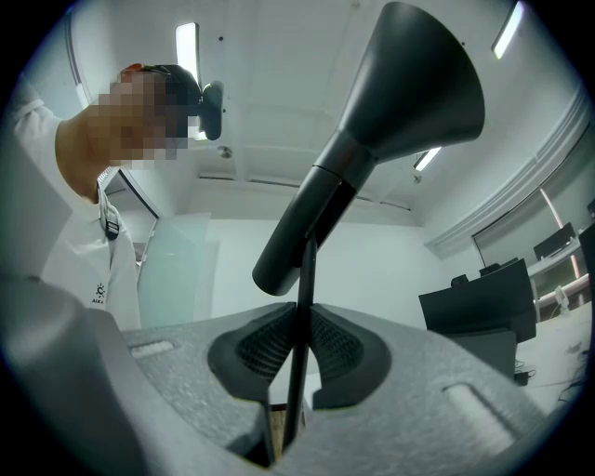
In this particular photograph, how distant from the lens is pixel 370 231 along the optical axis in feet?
7.903

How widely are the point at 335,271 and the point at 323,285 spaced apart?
26.3 centimetres

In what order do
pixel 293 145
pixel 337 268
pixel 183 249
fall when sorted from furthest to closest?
pixel 293 145 > pixel 337 268 > pixel 183 249

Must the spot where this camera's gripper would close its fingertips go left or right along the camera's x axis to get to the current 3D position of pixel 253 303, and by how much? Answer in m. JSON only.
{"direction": "left", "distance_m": 0.532}

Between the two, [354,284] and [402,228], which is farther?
[402,228]

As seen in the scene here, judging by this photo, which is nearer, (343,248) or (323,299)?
(323,299)

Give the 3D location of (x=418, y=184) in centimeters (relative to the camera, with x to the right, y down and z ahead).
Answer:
(284.2, -122.9, 263.0)

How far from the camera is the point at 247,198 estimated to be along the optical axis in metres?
2.491

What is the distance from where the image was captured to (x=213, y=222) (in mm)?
1963

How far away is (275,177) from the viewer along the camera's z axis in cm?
280.9

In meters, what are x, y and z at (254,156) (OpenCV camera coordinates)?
(-0.840, -1.487, 2.353)

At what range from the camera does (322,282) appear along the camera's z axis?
178.8 centimetres

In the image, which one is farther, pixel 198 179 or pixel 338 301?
pixel 198 179

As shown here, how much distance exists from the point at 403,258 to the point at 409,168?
1.722m

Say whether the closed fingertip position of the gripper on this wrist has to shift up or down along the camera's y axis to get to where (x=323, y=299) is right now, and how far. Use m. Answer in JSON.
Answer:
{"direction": "down", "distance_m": 0.752}

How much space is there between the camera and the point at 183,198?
2038 mm

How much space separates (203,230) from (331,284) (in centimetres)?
173.7

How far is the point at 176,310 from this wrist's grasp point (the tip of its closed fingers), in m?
1.643

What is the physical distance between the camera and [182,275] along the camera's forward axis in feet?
3.863

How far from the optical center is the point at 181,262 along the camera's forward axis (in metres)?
1.233

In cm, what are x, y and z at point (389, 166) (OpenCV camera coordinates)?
(177.6, -137.2, 233.5)

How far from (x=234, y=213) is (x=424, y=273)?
371.0 centimetres

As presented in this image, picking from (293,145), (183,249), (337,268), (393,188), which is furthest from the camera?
(393,188)

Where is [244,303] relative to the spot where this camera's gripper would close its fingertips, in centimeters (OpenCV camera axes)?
(-63.1, 74.0, 139.1)

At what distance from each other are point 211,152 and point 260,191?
4.020ft

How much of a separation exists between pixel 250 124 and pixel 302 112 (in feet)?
2.719

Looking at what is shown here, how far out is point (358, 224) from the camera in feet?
7.987
